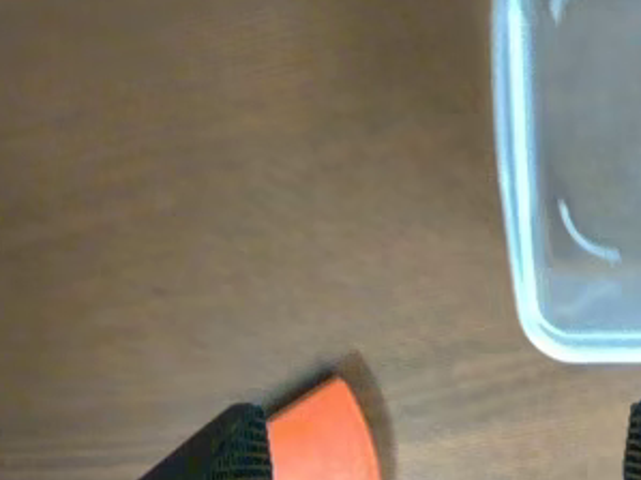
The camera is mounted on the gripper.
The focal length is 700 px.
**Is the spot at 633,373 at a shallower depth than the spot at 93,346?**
Yes

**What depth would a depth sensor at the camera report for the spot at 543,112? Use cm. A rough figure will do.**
33

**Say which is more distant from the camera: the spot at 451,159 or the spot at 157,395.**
spot at 157,395

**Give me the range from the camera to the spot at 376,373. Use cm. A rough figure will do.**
37

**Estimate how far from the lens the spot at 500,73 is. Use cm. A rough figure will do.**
33

